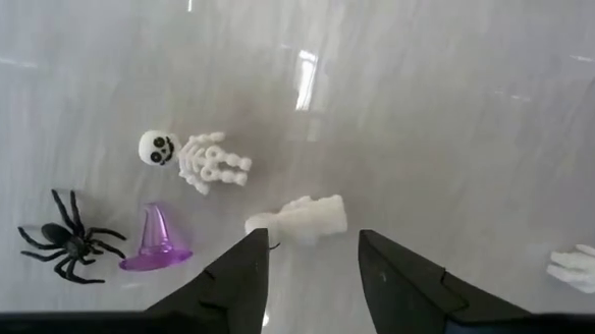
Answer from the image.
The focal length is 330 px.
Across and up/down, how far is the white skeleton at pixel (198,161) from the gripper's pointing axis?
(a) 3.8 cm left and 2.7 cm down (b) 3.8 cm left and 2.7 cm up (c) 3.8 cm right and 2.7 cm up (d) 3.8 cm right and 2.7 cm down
(b) 3.8 cm left and 2.7 cm up
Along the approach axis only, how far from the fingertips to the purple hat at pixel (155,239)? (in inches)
0.2 in
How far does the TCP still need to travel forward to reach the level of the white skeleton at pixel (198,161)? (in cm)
0.5 cm
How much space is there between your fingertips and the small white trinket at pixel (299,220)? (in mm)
10 mm
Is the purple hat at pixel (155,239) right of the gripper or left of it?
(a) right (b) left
(b) left
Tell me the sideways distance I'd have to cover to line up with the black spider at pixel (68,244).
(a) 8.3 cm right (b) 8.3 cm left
(b) 8.3 cm left
